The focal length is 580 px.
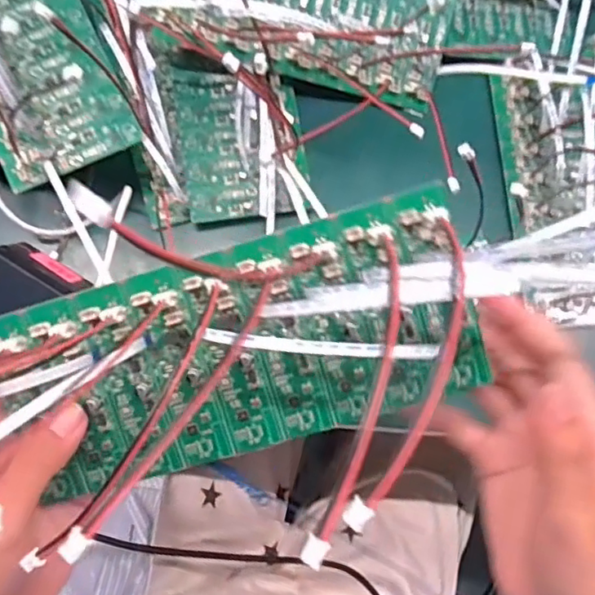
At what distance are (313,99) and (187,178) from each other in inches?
4.26

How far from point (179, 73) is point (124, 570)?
0.349m

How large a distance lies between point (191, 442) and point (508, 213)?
10.92 inches

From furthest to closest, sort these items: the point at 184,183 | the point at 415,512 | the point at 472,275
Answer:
the point at 415,512 → the point at 184,183 → the point at 472,275

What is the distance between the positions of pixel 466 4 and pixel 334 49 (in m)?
0.113

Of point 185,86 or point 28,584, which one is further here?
point 185,86

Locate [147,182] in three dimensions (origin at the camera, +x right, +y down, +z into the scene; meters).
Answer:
(-0.103, -0.079, 0.393)

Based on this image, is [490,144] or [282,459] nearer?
[490,144]

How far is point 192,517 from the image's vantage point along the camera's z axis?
493mm

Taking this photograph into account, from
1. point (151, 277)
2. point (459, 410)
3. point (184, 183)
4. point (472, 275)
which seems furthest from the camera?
point (184, 183)

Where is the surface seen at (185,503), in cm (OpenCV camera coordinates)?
(-9.7, 17.9, 49.4)

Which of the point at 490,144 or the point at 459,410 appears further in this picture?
the point at 490,144

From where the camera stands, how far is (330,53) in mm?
399

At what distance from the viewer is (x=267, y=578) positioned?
509 mm

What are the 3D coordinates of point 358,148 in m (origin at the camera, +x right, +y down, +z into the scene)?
(0.045, -0.111, 0.433)

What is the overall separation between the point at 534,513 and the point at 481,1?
367mm

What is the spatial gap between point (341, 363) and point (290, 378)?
22mm

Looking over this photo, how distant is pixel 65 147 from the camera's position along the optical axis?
1.124 ft

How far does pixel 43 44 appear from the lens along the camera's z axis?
35.7 cm

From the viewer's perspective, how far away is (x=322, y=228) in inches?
9.16

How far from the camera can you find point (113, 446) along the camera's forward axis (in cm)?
24.3

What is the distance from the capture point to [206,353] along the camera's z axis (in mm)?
237

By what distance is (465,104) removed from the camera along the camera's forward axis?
1.399 ft
